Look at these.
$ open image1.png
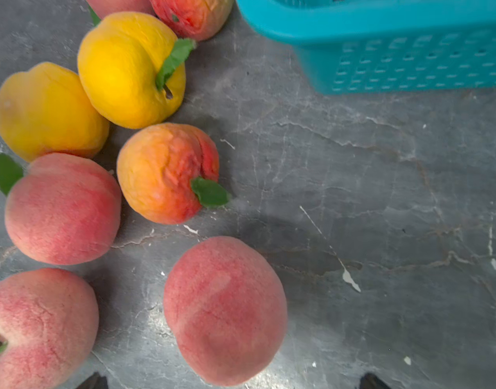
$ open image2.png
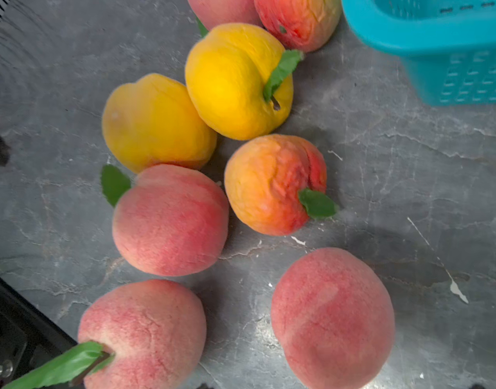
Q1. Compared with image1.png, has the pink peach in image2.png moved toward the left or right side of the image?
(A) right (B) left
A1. (A) right

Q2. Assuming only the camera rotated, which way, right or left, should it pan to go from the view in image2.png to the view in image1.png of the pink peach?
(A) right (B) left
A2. (A) right

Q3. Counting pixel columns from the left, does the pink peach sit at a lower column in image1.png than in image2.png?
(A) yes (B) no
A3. (A) yes

